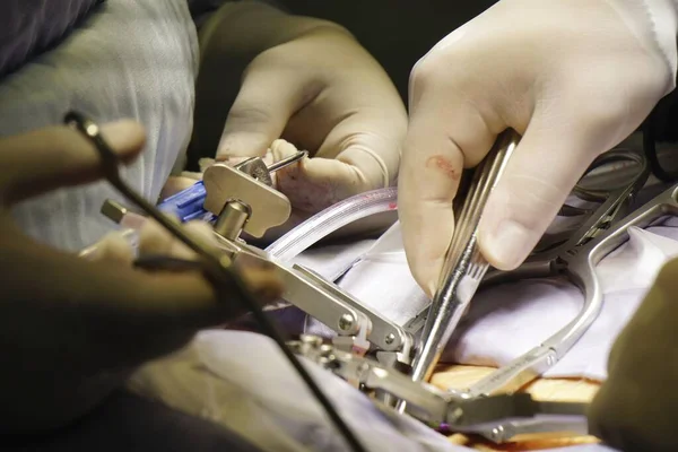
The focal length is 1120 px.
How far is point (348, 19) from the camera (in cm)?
77.1
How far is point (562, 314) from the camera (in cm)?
52.5
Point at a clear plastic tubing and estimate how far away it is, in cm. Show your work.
Pixel: (332, 222)
Endpoints: (269, 253), (397, 189)
Size in pixels = sqrt((397 - 269)**2 + (253 - 189)**2) = 143 px
True size ~ 7.4 cm
Depth = focal length * true size / size in pixels = 1120 * 7.4 / 143 = 58.0 cm
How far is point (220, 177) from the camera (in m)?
0.515
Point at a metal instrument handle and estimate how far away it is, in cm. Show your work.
Pixel: (461, 261)
Endpoints: (423, 379), (509, 130)
Size in pixels = sqrt((509 - 423)**2 + (379 - 130)**2) = 263 px
True size ~ 12.2 cm
Depth = focal length * true size / size in pixels = 1120 * 12.2 / 263 = 52.0 cm
